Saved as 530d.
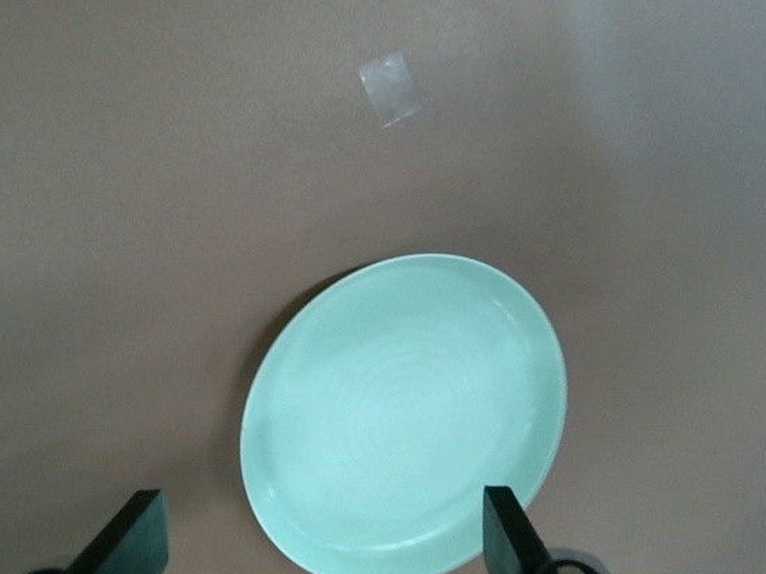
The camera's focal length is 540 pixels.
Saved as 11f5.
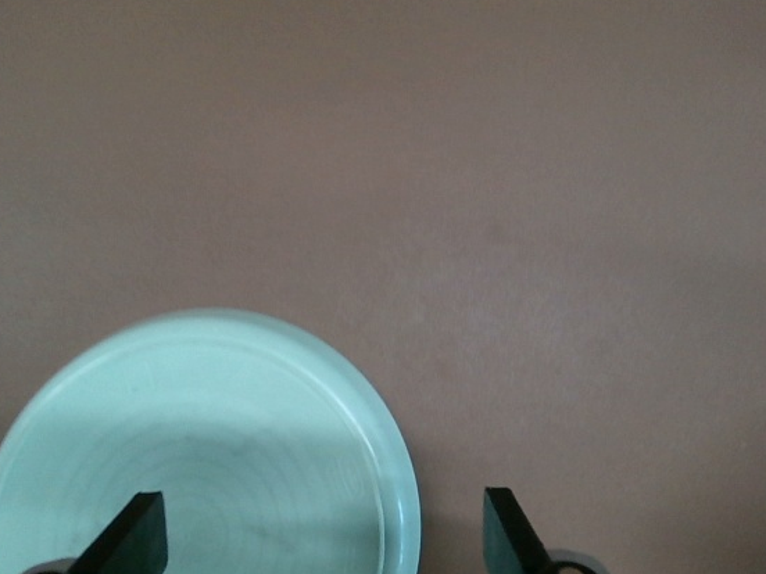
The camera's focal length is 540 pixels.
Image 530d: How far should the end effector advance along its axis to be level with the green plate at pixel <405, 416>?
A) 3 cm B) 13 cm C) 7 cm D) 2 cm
B
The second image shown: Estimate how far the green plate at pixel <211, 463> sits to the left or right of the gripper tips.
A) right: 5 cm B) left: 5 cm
B
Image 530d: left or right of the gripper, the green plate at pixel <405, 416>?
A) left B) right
B
